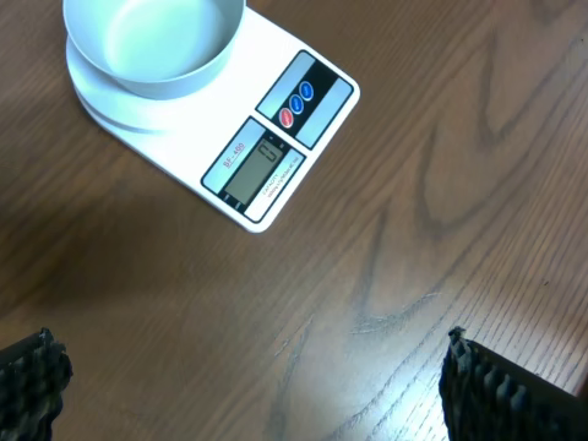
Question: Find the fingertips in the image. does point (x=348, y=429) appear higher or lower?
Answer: Lower.

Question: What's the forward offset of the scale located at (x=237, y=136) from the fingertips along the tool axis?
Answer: 23.3 centimetres.

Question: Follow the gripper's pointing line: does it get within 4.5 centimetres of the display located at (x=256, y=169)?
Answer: Yes.

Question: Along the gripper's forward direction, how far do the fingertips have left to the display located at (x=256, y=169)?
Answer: 22.1 centimetres.

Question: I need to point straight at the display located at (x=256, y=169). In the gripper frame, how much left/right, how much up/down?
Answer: Left: 0.1 centimetres and down: 2.7 centimetres.

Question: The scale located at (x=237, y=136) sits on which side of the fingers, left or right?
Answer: Left.

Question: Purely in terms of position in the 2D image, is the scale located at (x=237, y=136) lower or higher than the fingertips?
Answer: Higher.

